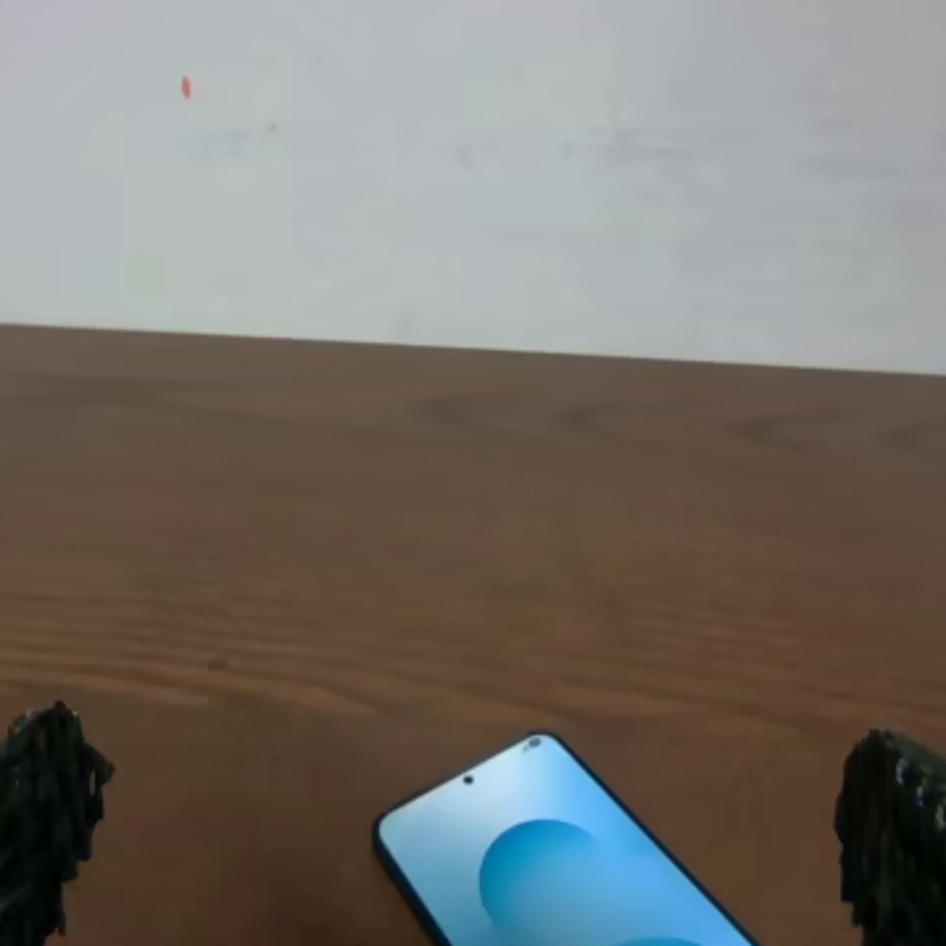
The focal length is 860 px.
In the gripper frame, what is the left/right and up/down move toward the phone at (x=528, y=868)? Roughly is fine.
The gripper should go 0.02 m right and 0.15 m down.
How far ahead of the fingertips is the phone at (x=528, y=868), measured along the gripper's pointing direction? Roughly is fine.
It's 0.11 m.
